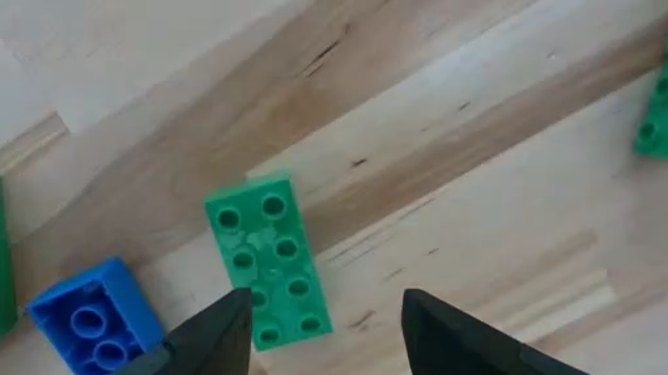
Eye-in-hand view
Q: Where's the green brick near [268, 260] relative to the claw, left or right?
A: Left
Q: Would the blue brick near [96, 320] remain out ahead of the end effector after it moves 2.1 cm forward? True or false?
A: True
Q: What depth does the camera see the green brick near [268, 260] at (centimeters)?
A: Roughly 15.0 cm
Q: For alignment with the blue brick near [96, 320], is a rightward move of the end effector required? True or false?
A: False
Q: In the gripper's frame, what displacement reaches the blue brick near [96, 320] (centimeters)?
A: Left: 8.5 cm, down: 2.8 cm, forward: 4.1 cm
